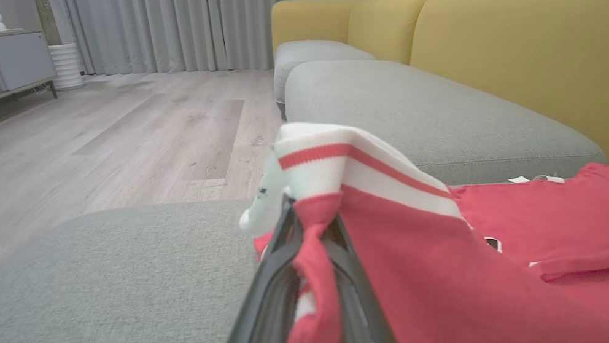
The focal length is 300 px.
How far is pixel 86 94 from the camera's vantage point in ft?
7.88

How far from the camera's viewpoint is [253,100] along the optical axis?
7.093ft

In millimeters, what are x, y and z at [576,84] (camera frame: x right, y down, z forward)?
(604, -194, 641)

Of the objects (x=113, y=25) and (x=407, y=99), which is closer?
(x=407, y=99)

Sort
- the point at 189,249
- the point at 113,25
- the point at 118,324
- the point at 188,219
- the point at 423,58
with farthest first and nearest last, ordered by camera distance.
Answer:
1. the point at 113,25
2. the point at 423,58
3. the point at 188,219
4. the point at 189,249
5. the point at 118,324

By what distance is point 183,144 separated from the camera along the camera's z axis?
4.715 ft

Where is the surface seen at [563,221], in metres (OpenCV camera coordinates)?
(0.236, 0.045, 0.260)

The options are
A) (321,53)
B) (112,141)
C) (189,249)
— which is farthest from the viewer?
(321,53)

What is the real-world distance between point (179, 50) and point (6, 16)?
4.487 ft

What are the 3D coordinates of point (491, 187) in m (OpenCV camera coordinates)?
(0.207, 0.018, 0.325)

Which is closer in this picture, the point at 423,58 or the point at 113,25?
the point at 423,58

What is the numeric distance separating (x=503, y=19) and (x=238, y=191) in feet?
3.20

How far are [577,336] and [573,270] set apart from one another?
9.5 cm

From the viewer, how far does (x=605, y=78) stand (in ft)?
1.91

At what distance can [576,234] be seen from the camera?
0.24 m

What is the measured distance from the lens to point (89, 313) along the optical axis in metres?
0.20

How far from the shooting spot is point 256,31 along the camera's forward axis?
127.20 inches

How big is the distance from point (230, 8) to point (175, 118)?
1.86 metres

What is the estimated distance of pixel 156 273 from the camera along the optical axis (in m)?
0.23

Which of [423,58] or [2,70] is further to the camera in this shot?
[2,70]

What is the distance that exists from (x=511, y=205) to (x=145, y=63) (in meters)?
3.66

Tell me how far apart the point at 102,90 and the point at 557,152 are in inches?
118.31

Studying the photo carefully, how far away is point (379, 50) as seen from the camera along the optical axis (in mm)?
1789
